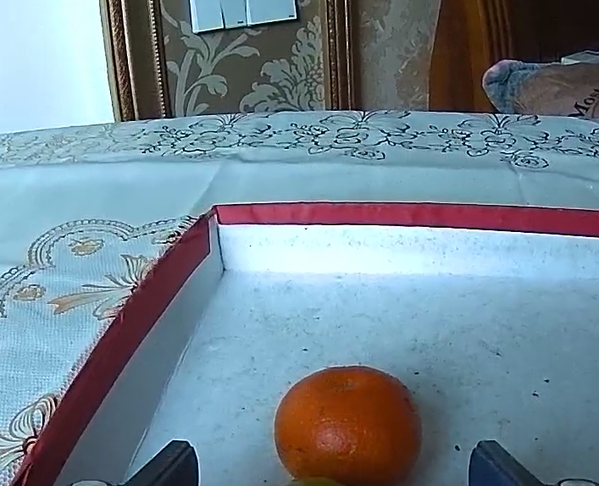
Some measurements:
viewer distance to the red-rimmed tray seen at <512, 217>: 28 cm
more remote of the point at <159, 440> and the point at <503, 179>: The point at <503, 179>
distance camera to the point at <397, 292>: 29 cm
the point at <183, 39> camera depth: 88 cm
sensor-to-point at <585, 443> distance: 19 cm
